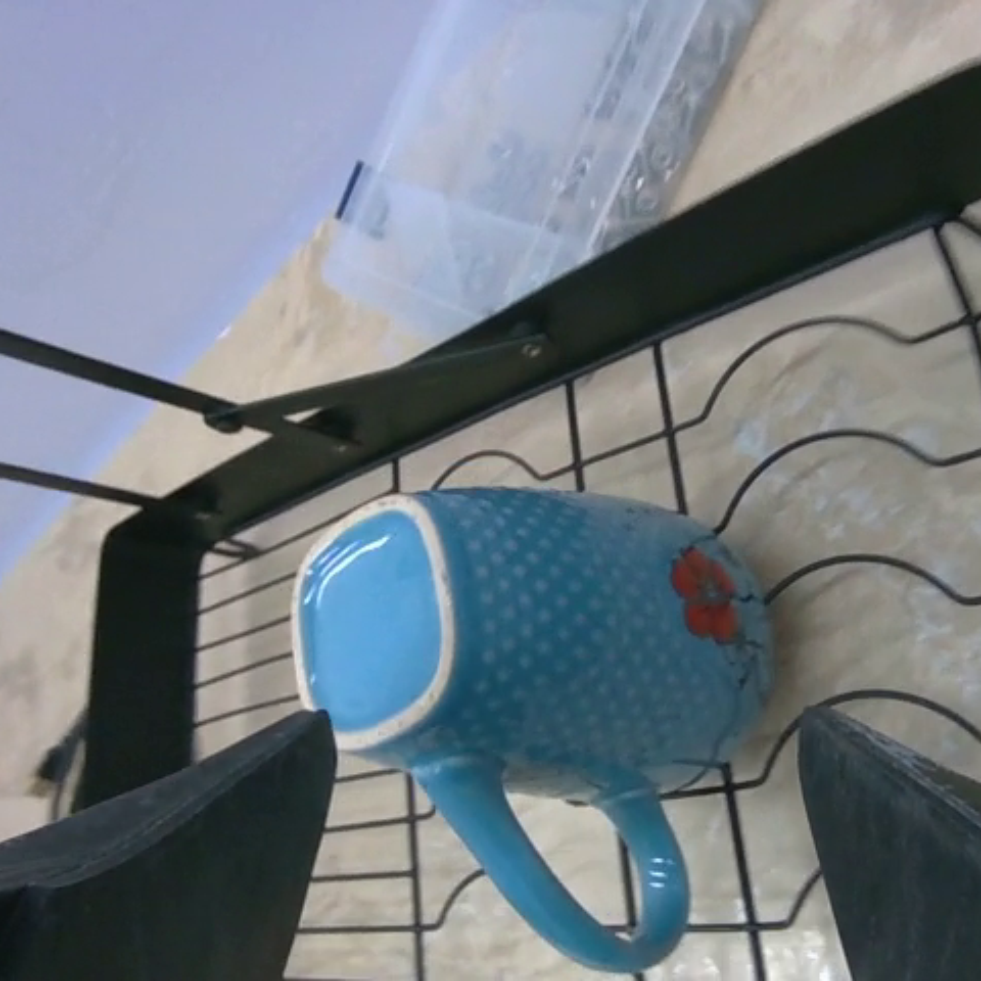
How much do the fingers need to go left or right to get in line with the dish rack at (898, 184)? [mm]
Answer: 86 mm to the right or so.
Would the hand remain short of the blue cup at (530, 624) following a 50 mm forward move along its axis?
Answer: no
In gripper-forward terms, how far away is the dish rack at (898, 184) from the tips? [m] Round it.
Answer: Around 0.13 m forward.
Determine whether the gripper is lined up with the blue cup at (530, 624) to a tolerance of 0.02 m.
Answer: yes
